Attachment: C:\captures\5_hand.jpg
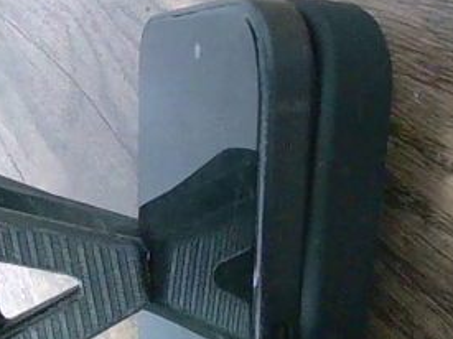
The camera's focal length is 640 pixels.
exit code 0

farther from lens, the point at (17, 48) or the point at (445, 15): point at (17, 48)
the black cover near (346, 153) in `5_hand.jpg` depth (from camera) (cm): 9
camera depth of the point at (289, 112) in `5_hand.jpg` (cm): 9
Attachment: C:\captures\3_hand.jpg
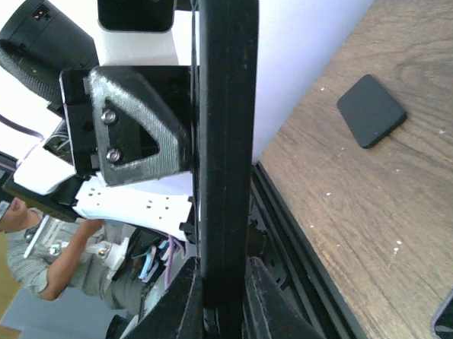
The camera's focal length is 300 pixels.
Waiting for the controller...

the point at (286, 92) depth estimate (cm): 72
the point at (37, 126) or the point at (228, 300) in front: point at (228, 300)
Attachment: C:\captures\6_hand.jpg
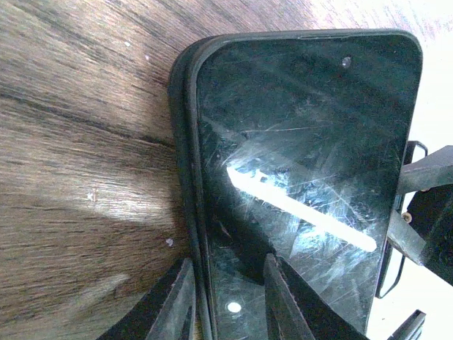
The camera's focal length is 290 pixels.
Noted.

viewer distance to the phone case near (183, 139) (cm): 8
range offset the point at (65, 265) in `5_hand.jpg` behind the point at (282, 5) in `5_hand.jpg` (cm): 4
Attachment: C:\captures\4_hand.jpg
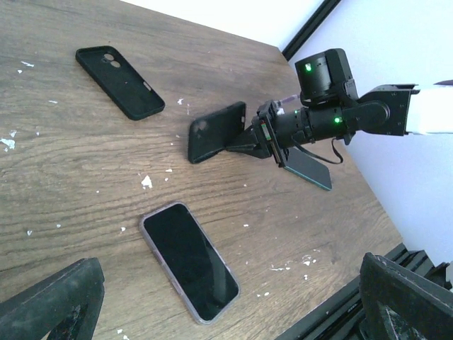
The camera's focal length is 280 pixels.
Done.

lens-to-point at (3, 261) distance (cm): 26
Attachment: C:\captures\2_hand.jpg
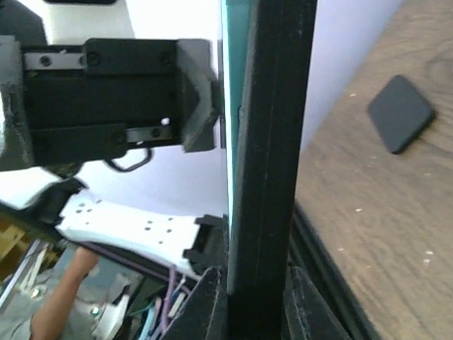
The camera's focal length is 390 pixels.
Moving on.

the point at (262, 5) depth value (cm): 6
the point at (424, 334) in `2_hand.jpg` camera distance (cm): 32
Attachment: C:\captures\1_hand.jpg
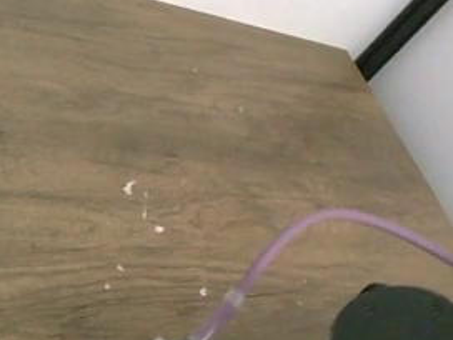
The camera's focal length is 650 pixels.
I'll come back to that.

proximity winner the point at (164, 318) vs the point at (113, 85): point at (164, 318)
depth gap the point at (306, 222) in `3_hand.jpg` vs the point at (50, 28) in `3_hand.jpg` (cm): 26
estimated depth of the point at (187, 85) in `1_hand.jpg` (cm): 72
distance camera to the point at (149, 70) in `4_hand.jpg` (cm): 52
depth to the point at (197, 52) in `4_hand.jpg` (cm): 64
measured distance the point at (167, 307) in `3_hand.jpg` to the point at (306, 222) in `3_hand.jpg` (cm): 43
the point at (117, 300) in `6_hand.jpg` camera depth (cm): 8
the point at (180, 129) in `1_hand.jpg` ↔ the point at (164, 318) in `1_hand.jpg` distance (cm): 23
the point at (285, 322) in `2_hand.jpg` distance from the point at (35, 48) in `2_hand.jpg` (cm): 21
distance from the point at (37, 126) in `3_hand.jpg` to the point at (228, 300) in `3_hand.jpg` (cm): 75
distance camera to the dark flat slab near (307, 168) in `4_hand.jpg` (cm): 62
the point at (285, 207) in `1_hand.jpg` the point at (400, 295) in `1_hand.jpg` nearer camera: point at (400, 295) in `1_hand.jpg`
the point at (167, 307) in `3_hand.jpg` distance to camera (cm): 6
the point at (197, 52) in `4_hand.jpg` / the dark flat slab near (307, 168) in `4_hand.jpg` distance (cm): 37
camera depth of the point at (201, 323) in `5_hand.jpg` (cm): 11
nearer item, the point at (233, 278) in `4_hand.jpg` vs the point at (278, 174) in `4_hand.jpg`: point at (233, 278) in `4_hand.jpg`
